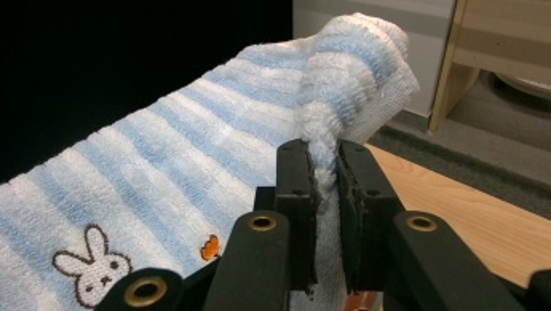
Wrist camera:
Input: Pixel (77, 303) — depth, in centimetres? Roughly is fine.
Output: 10cm
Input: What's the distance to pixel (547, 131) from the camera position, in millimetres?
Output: 1389mm
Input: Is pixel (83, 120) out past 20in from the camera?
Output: Yes
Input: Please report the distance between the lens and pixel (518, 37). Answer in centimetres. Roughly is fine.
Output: 107cm
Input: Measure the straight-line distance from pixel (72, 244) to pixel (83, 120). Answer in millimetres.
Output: 1391mm
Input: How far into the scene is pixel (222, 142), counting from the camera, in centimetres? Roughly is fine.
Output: 15cm
